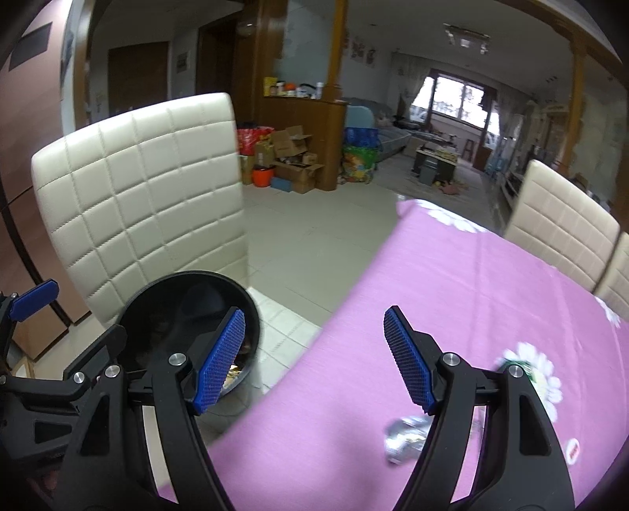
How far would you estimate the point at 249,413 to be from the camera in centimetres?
16.4

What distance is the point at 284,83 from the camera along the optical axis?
6.676ft

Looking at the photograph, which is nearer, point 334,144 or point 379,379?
point 379,379

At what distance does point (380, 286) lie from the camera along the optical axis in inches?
11.17

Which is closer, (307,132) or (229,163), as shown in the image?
(229,163)

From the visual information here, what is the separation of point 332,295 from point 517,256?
989mm

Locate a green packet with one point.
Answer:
[526,364]

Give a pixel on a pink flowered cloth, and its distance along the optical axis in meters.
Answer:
(452, 299), 0.271 meters

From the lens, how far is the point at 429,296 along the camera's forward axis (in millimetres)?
275

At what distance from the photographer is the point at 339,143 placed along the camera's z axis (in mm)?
2065

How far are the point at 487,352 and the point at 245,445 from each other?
26.2 cm

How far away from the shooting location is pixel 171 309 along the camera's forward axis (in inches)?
13.83

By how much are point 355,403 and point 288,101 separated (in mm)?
2377

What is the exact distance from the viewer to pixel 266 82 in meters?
1.96

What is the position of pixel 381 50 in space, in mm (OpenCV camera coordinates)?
(1341, -4041, 3460)

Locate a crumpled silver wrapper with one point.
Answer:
[405, 438]

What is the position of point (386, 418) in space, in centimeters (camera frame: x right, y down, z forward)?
(6.0, 13.7, 16.0)

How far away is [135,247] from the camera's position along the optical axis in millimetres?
332

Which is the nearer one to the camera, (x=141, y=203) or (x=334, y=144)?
(x=141, y=203)

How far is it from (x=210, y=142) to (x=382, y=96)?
17.665 feet
